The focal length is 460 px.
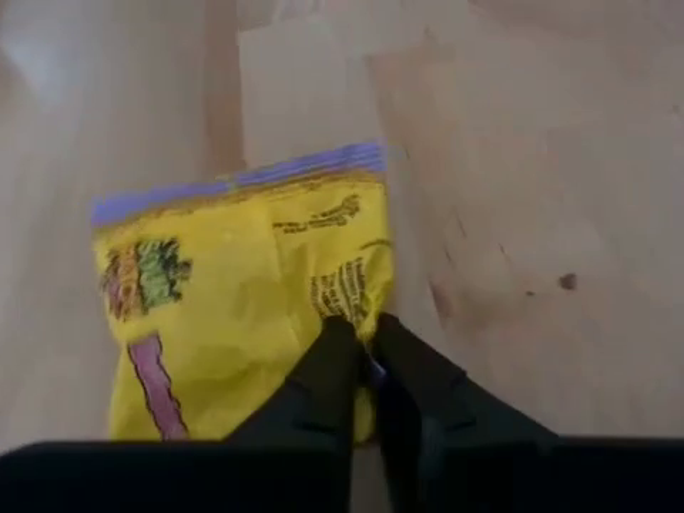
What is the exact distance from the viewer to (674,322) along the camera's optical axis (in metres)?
0.100

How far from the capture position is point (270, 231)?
11.2 centimetres

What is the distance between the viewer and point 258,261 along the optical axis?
10.8 cm

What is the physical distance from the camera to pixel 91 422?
3.90 inches

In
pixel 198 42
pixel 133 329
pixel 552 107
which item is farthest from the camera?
pixel 198 42

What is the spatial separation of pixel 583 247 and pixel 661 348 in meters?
0.026

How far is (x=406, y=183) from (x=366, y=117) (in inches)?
1.08

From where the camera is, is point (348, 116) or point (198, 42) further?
point (198, 42)

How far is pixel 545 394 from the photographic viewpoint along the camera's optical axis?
3.74 inches

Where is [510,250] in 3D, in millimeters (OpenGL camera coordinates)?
(40, 1, -112)

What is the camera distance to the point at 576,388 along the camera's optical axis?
95mm

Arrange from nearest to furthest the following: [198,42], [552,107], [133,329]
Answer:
[133,329] < [552,107] < [198,42]

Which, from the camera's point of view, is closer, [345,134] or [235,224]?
[235,224]

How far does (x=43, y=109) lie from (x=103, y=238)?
76 millimetres

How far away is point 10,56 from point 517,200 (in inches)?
7.72

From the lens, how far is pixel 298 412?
6.3 cm

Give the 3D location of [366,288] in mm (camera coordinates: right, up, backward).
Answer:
(5, -7, -106)

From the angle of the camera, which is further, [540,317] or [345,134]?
[345,134]

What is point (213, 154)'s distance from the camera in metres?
0.136

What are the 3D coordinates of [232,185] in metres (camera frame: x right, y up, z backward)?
(-0.030, 0.019, -0.124)

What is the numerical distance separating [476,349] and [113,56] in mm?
163

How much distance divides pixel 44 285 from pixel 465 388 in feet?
0.361

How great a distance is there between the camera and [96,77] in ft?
0.530
